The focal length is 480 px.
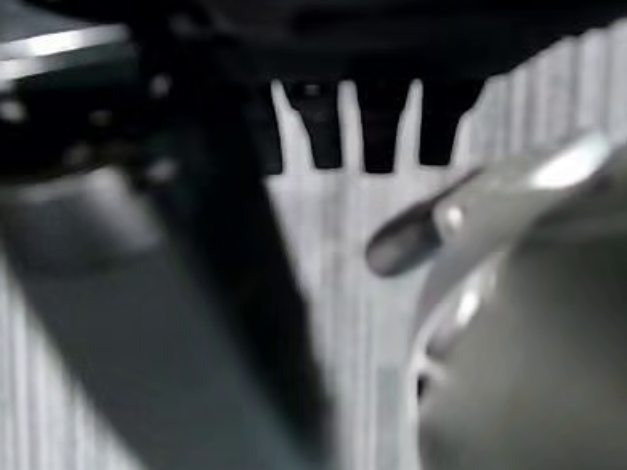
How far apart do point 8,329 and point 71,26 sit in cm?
66.5

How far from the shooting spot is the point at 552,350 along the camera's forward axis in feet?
0.44

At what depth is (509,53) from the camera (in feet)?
0.24

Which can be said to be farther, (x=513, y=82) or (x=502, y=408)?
(x=513, y=82)

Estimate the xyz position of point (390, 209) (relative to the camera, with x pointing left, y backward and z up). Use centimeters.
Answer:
(-9.5, -58.6, 3.2)

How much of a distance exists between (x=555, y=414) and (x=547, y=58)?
53.4cm

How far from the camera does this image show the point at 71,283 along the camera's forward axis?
0.08 meters

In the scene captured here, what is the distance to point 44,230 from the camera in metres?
0.08

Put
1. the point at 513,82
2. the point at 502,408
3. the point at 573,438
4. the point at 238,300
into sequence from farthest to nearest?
the point at 513,82, the point at 502,408, the point at 573,438, the point at 238,300

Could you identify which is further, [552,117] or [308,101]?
[552,117]

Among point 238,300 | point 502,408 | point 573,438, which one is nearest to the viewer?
point 238,300

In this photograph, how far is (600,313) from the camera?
0.12m

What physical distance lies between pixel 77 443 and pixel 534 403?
649mm

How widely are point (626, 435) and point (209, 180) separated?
0.337ft

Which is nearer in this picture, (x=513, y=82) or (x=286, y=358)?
(x=286, y=358)

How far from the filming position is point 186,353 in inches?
3.63

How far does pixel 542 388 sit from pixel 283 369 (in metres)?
0.08

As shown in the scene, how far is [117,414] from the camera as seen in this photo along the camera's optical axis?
101 millimetres

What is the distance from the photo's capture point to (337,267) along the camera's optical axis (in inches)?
24.01

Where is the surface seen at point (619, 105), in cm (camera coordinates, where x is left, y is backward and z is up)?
(-37.4, -54.4, 15.8)

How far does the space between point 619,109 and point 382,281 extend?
361mm

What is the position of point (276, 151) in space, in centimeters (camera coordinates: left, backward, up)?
(1.0, -14.0, 2.4)

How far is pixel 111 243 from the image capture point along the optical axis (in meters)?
0.08
